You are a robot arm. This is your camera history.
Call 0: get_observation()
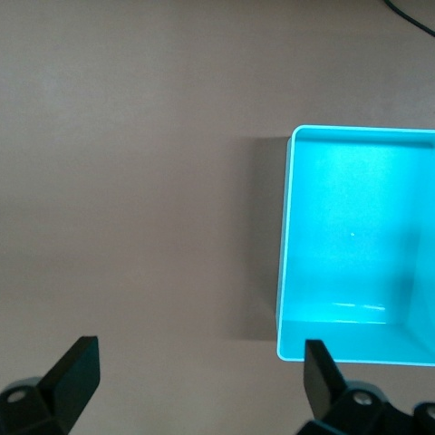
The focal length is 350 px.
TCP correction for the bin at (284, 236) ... Right: 9.0 cm, up: 0.2 cm.
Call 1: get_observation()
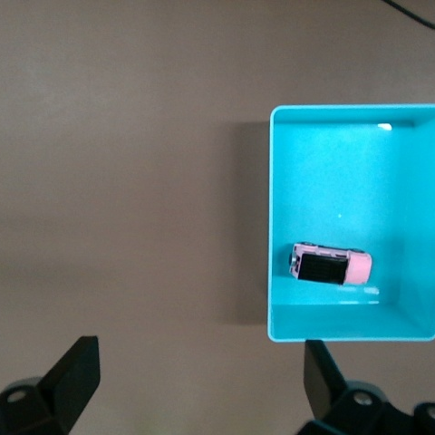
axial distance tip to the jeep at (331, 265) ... 34.7 cm.
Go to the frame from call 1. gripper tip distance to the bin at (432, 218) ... 43.8 cm.
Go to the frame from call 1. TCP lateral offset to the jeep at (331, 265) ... Right: 16.6 cm.
